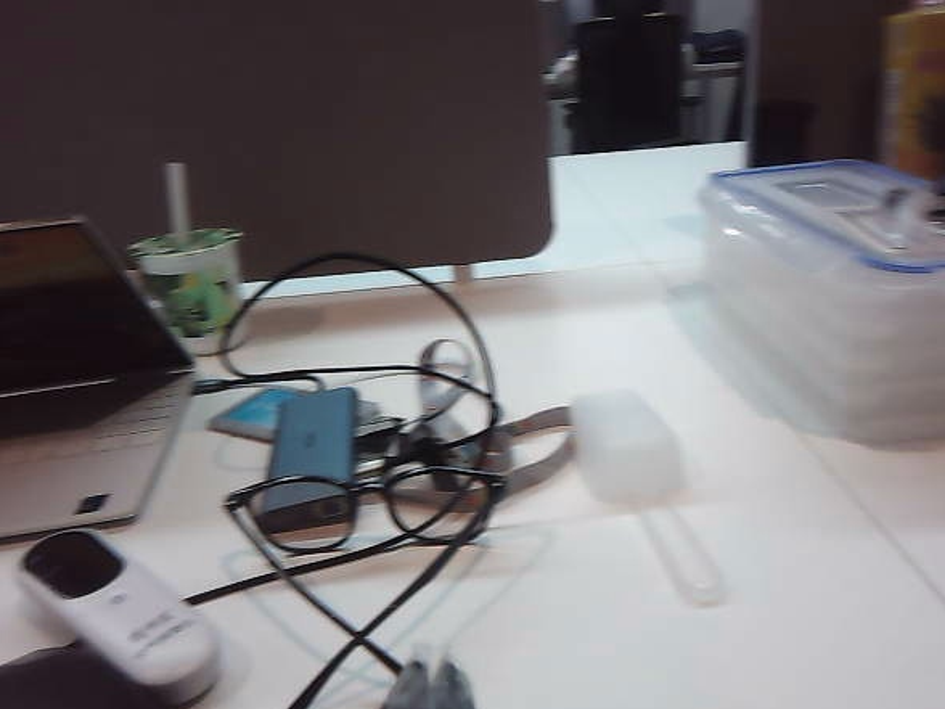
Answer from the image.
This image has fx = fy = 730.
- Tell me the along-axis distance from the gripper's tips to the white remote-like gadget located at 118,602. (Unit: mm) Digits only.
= 161
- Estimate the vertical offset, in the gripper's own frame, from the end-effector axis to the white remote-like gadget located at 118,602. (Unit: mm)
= 171 down
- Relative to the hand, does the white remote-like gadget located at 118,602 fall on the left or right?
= left
